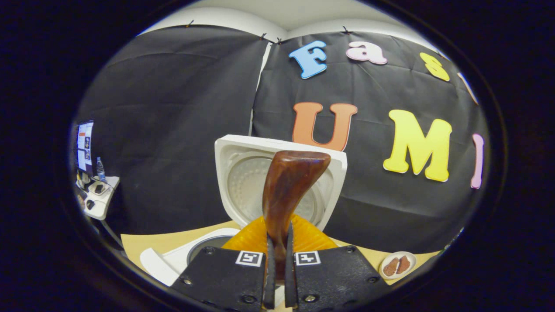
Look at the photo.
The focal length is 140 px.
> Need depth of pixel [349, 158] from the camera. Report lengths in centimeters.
About 54.2cm.
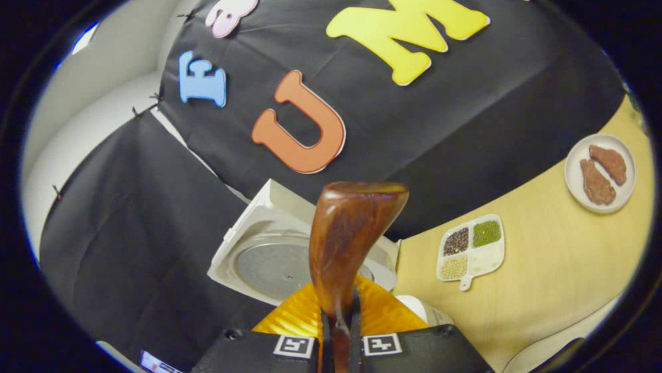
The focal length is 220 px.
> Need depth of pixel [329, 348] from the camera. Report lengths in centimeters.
About 6.4cm.
